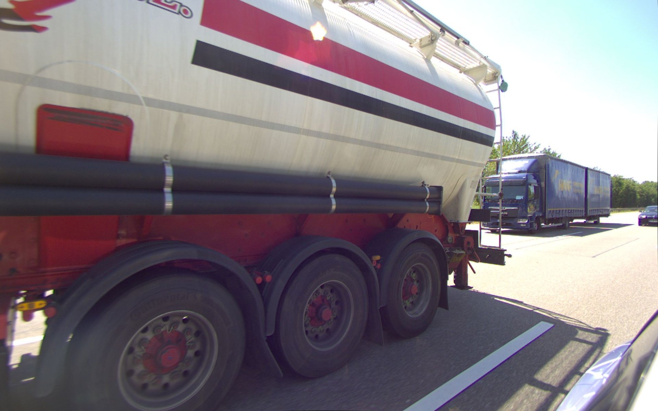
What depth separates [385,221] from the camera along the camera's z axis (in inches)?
168

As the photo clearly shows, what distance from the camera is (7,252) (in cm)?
200

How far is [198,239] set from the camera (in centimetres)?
265

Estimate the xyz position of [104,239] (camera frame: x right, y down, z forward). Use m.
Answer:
(-1.51, 0.25, 2.33)

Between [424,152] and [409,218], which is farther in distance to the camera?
[409,218]

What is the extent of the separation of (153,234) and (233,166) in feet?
2.48

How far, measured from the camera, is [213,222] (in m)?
2.81

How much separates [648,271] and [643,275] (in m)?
0.71

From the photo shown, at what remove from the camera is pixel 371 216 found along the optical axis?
4.10 meters

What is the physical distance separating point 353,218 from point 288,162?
126 cm

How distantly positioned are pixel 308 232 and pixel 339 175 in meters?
0.64

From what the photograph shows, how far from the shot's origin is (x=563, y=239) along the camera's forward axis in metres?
13.4

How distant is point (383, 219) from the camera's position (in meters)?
4.22

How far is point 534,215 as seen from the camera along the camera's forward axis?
665 inches

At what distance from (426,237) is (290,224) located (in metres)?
2.10

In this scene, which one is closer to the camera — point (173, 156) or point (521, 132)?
point (173, 156)

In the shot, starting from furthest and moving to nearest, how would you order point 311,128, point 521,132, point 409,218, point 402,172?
point 521,132, point 409,218, point 402,172, point 311,128

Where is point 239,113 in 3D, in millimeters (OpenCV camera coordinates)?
(-637, -633, 2539)

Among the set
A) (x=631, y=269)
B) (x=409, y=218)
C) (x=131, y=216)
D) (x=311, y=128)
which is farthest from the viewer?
(x=631, y=269)

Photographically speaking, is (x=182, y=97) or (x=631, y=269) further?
(x=631, y=269)

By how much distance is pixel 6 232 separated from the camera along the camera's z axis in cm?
193

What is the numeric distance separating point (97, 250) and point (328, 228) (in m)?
2.09

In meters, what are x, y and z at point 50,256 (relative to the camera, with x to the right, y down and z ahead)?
(-1.63, 0.31, 2.02)
